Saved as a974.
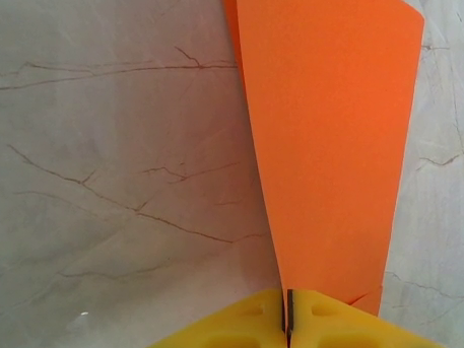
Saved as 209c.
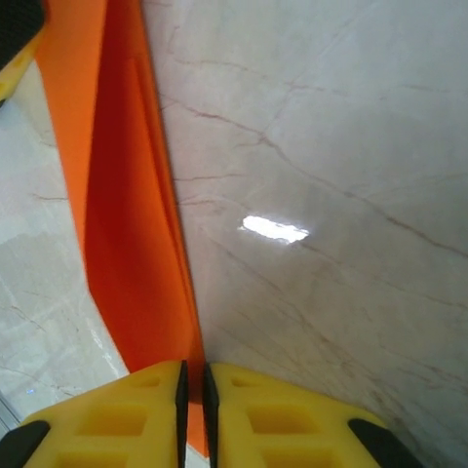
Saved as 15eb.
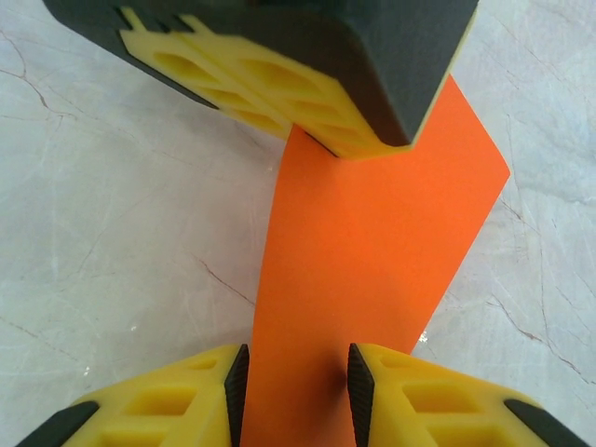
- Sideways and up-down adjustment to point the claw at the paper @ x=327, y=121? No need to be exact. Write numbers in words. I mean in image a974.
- One centimetre to the right, three centimetres up
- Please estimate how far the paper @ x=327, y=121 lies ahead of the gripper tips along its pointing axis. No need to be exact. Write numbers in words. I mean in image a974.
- Five centimetres
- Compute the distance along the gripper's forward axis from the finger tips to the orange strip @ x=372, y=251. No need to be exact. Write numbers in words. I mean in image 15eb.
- Four centimetres
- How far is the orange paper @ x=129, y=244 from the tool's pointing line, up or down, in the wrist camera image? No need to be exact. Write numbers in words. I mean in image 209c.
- Three centimetres up
